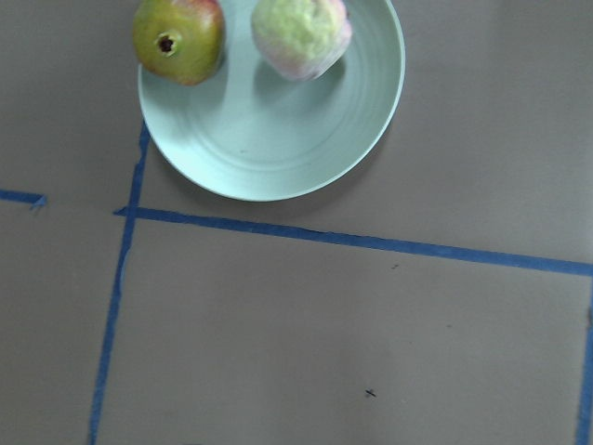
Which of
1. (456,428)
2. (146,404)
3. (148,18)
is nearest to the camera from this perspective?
(148,18)

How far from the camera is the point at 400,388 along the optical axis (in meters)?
0.355

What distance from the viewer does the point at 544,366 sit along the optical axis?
13.48 inches

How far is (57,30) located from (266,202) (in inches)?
10.90

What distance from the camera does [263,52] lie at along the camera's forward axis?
33.0cm

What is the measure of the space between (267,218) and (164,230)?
96 millimetres

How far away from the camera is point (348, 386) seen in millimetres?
361

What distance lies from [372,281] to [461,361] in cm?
9.6

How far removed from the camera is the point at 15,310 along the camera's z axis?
406 millimetres

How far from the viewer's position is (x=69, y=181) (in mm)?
410

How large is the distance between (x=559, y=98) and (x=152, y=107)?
0.344 meters

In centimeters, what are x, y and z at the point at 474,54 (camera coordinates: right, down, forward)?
(15.3, -14.4, 36.8)

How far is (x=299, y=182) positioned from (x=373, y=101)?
9.1 centimetres

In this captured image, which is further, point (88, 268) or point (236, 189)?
point (88, 268)

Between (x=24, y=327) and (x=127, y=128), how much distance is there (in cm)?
21.1

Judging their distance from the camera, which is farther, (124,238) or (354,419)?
(124,238)

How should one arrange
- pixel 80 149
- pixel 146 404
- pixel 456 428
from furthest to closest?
1. pixel 80 149
2. pixel 146 404
3. pixel 456 428

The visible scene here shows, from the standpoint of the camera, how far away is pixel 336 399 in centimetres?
36.1

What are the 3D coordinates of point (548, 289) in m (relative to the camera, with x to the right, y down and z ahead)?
(0.204, 0.054, 0.347)

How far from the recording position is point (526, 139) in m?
0.357

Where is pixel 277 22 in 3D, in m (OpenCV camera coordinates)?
(-0.014, -0.144, 0.309)

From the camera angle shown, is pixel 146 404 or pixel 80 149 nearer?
pixel 146 404

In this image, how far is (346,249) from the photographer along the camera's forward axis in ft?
1.214
